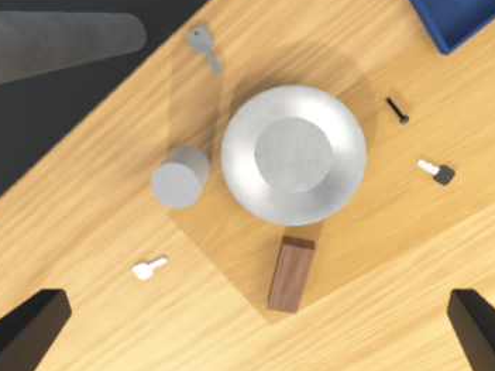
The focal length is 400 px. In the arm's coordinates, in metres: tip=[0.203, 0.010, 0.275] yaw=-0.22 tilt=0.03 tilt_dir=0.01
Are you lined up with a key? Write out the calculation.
Key: at (203, 45)
Spot straight below the gripper: (275, 101)
Gap right in the picture ≈ -0.064 m
Gap up in the picture ≈ 0.049 m
Picture right, in the arm's axes = (cos(yaw), sin(yaw)) = (cos(-0.22), sin(-0.22)) = (0.976, -0.218)
Picture up, in the arm's axes = (-sin(yaw), cos(yaw)) = (0.218, 0.976)
Move = gap right × picture right + gap up × picture up = -0.064 × (0.976, -0.218) + 0.049 × (0.218, 0.976) = (-0.052, 0.062) m
Goal = tip + move = (0.203, 0.010) + (-0.052, 0.062) = (0.151, 0.072) m
Length of the move = √((-0.052)² + 0.062²) = 0.081 m
Lined up (within 0.02 m)? 0.081 ≥ 0.02, so no
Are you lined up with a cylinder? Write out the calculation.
Cylinder: at (181, 177)
Spot straight below the gripper: (275, 101)
Gap right in the picture ≈ -0.087 m
Gap up in the picture ≈ -0.058 m
Picture right, in the arm's axes = (cos(yaw), sin(yaw)) = (cos(-0.22), sin(-0.22)) = (0.976, -0.218)
Picture up, in the arm's axes = (-sin(yaw), cos(yaw)) = (0.218, 0.976)
Move = gap right × picture right + gap up × picture up = -0.087 × (0.976, -0.218) + (-0.058) × (0.218, 0.976) = (-0.098, -0.038) m
Goal = tip + move = (0.203, 0.010) + (-0.098, -0.038) = (0.105, -0.028) m
Length of the move = √((-0.098)² + (-0.038)²) = 0.105 m
Lined up (within 0.02 m)? 0.105 ≥ 0.02, so no
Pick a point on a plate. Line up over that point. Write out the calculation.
Plate: at (294, 155)
Spot straight below the gripper: (275, 101)
Gap right in the picture ≈ 0.019 m
Gap up in the picture ≈ -0.056 m
Picture right, in the arm's axes = (cos(yaw), sin(yaw)) = (cos(-0.22), sin(-0.22)) = (0.976, -0.218)
Picture up, in the arm's axes = (-sin(yaw), cos(yaw)) = (0.218, 0.976)
Move = gap right × picture right + gap up × picture up = 0.019 × (0.976, -0.218) + (-0.056) × (0.218, 0.976) = (0.006, -0.059) m
Goal = tip + move = (0.203, 0.010) + (0.006, -0.059) = (0.209, -0.049) m
Length of the move = √(0.006² + (-0.059)²) = 0.059 m
Lined up before the move (within 0.02 m)? 0.059 ≥ 0.02, so no
